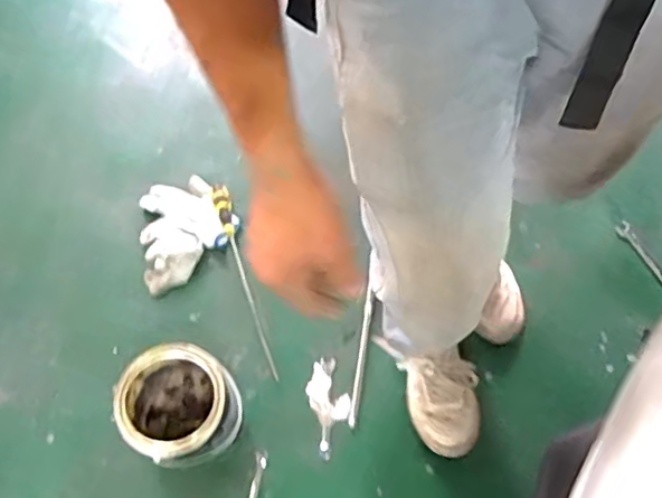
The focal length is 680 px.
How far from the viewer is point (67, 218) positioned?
4.254 ft

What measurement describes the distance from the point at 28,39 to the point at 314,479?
107.3 centimetres

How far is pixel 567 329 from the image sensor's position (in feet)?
3.774

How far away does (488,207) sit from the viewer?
23.04 inches

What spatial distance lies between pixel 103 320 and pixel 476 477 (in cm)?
69.1

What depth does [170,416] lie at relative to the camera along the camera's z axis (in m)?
1.113

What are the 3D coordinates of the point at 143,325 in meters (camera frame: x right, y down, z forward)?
(-0.322, 0.136, 1.192)

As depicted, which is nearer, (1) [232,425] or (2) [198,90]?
(1) [232,425]

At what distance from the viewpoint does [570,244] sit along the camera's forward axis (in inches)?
46.95

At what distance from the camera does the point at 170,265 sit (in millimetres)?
1219

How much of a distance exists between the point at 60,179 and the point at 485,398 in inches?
34.69

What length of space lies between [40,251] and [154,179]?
0.796ft

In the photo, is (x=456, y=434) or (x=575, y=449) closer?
(x=575, y=449)

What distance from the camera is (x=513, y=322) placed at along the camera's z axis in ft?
3.601

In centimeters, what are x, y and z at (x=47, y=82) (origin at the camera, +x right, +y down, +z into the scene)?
(-56.0, -32.5, 142.5)

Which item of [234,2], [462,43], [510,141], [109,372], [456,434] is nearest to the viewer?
[234,2]

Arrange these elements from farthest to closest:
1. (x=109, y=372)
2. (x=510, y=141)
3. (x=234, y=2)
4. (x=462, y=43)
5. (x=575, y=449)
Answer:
(x=109, y=372) → (x=575, y=449) → (x=510, y=141) → (x=462, y=43) → (x=234, y=2)

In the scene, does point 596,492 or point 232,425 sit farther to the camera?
point 232,425

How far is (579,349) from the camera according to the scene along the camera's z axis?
1127 mm

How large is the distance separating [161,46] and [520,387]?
98.1 centimetres

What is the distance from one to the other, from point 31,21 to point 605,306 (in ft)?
4.181

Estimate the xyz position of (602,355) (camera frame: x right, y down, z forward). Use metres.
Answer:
(0.457, 0.180, 1.108)

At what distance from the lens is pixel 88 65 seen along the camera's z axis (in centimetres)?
142.6
